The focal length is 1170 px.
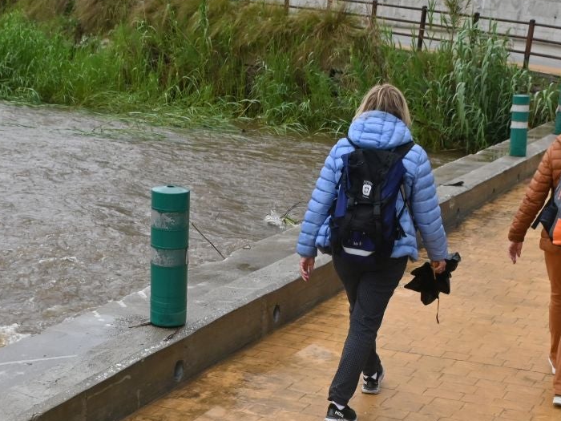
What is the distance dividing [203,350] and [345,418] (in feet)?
3.57

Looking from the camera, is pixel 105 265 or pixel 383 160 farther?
pixel 105 265

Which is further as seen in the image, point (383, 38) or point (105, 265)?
point (383, 38)

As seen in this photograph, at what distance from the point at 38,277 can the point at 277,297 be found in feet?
10.8

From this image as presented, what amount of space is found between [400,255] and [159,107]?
1532 centimetres

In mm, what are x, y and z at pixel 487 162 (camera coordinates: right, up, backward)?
(2381, 542, -13663)

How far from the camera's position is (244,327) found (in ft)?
22.8

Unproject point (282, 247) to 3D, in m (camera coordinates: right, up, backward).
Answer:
(0.01, -0.28, -8.84)

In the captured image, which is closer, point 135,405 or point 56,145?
point 135,405

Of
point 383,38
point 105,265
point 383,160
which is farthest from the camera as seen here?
point 383,38

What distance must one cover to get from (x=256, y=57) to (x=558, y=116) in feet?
21.2

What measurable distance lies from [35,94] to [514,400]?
16.6 metres

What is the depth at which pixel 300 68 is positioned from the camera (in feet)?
66.1

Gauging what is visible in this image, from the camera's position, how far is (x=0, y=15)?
90.3ft

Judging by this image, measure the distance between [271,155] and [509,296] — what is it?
8.93 meters

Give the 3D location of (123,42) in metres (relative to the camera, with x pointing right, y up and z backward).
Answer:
(-2.95, 3.11, -22.28)

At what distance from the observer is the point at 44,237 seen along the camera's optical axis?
1130cm

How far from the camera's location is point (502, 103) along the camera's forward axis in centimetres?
1750

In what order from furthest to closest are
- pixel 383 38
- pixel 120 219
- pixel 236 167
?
pixel 383 38
pixel 236 167
pixel 120 219

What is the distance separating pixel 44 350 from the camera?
19.5ft

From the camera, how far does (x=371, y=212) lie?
5390mm

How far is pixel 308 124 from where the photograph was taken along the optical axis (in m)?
19.6

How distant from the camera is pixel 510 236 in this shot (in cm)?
642
